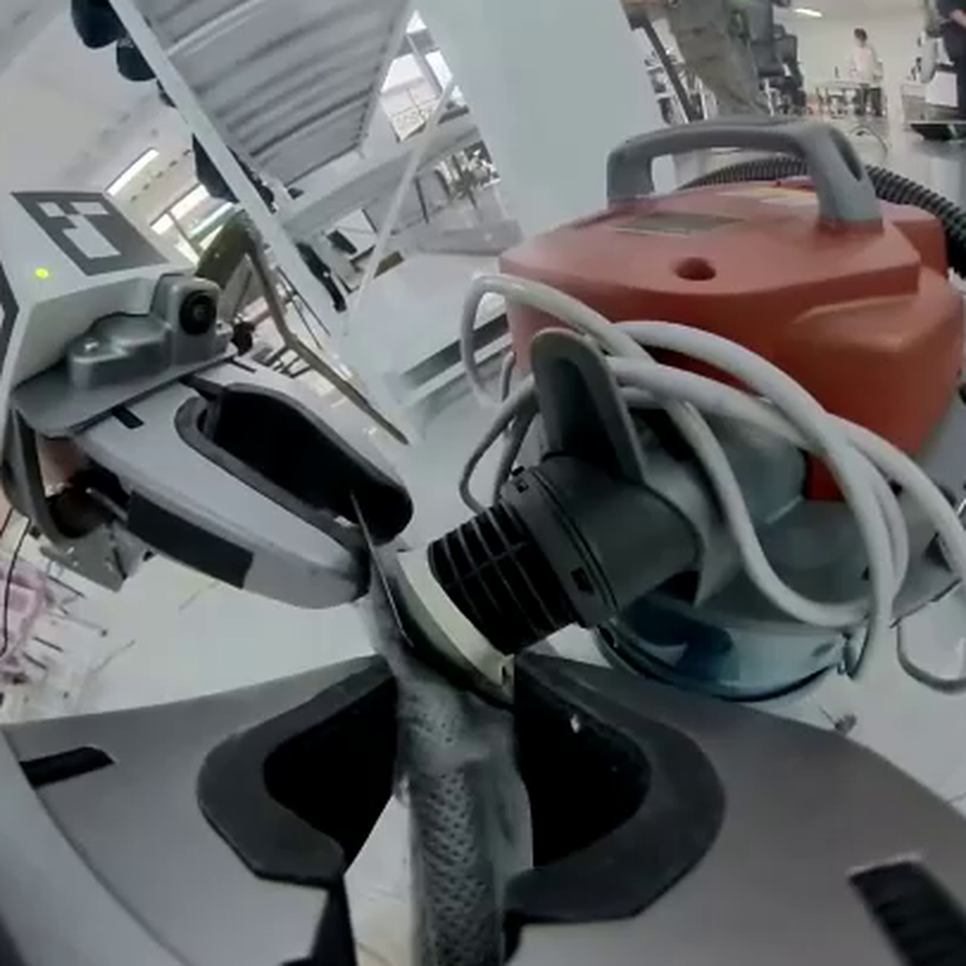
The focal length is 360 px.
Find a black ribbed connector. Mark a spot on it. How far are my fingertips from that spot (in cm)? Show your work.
Where the fingertips would meet: at (437, 651), depth ≈ 10.7 cm
Black ribbed connector: at (488, 562), depth ≈ 10.6 cm
Forward = object depth − fingertip depth = 10.6 − 10.7 = -0.1 cm
Right of the fingertips ≈ 1.6 cm
Down from the fingertips ≈ -2.9 cm
Straight-line distance = √(forward² + right² + down²) = √((-0.1)² + 1.6² + (-2.9)²) = 3.3 cm
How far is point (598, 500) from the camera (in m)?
0.10
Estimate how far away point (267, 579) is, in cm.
9.2
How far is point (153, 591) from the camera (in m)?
1.05
